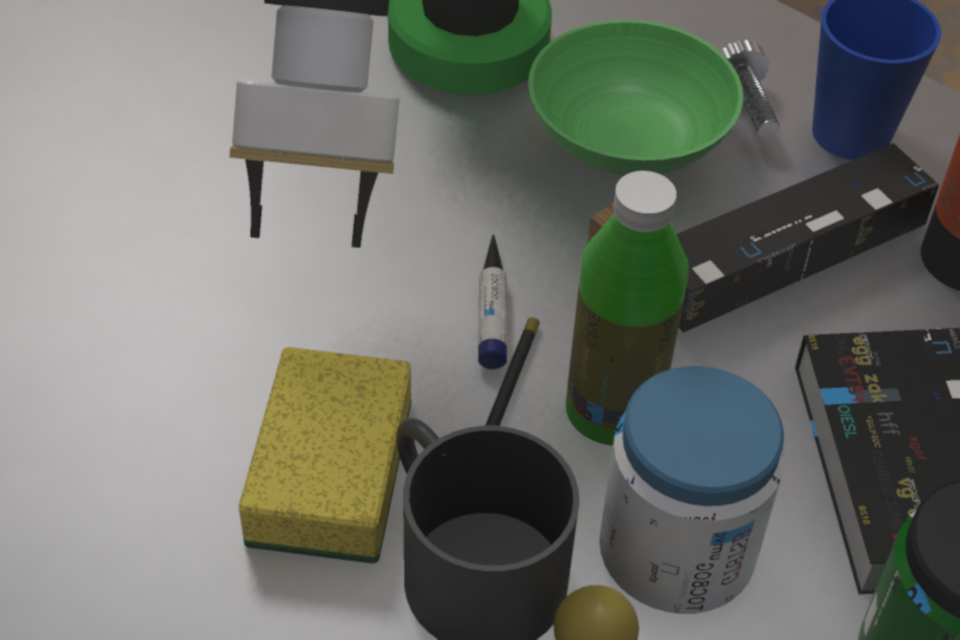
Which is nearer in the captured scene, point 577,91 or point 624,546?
point 624,546

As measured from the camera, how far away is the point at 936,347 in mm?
910

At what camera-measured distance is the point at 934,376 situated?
89.6 cm

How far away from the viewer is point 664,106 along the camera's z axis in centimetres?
108.1

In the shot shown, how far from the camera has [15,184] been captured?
3.344 ft

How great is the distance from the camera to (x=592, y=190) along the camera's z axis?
1.03m

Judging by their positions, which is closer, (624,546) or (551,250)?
(624,546)

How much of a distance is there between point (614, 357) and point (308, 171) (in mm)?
294

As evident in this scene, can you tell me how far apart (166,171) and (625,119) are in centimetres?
30.8

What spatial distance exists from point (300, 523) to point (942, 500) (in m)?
0.32

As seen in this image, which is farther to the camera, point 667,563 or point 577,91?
point 577,91

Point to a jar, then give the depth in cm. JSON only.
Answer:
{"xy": [691, 489], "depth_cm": 74.2}

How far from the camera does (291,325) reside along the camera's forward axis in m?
0.95

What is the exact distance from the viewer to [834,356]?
2.965ft

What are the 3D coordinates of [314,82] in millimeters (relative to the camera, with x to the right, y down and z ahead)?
(-87, -125, 833)

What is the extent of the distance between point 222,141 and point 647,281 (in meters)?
0.37

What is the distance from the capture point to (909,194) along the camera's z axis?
98.4 cm

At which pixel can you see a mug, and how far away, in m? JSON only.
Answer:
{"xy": [486, 523], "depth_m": 0.853}

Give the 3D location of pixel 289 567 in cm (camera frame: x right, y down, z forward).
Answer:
(-10.1, 13.1, 83.5)
